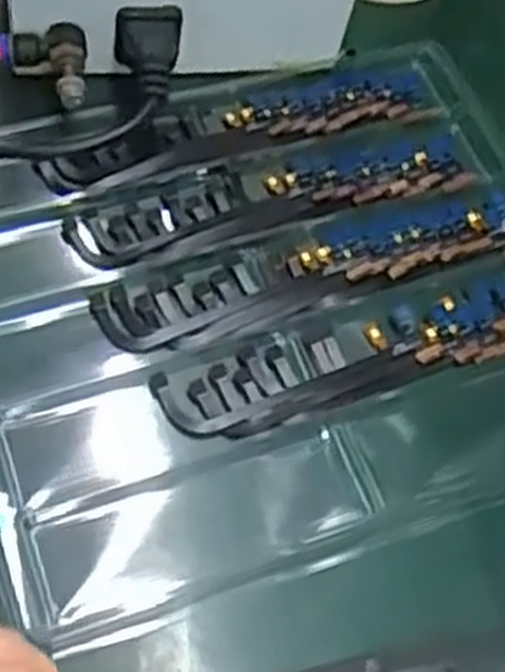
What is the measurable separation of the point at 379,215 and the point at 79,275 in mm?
136

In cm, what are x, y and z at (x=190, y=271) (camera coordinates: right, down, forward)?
(-2.6, -2.7, 41.0)

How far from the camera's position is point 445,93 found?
47.8 cm

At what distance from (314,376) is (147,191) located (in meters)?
0.109

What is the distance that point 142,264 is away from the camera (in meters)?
0.405

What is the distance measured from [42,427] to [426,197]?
20.1cm

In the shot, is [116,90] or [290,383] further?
[116,90]

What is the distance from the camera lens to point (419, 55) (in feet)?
1.585

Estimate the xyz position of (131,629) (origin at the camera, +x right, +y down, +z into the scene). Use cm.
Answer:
(-4.1, 9.9, 34.1)

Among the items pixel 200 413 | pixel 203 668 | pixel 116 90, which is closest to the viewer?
pixel 203 668

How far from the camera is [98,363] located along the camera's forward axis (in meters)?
0.385

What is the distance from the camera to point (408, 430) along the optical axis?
0.390m

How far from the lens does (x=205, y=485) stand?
14.49 inches

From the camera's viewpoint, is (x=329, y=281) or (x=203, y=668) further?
(x=329, y=281)

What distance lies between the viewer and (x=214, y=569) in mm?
356

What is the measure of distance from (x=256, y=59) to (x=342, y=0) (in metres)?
0.048

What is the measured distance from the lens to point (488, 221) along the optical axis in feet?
1.466

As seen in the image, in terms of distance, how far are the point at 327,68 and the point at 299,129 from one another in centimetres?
4.3

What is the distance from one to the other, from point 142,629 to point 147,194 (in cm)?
18.0

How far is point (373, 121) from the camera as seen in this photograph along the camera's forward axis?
1.528 feet

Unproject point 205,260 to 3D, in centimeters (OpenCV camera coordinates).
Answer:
(-2.0, -3.2, 41.2)

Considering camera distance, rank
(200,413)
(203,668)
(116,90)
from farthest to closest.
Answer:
(116,90)
(200,413)
(203,668)

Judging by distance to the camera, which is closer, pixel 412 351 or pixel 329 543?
pixel 329 543
